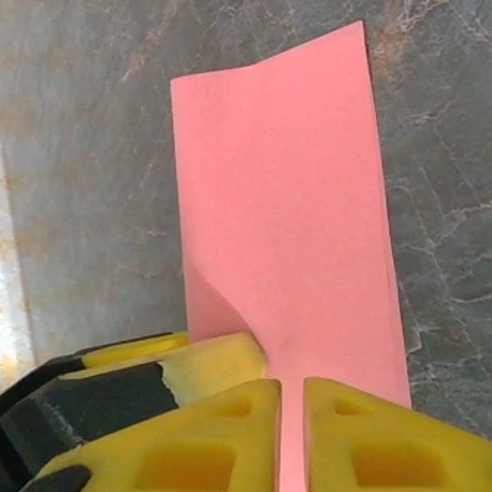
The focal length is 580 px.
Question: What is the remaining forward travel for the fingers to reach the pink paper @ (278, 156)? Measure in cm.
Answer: approx. 10.5 centimetres

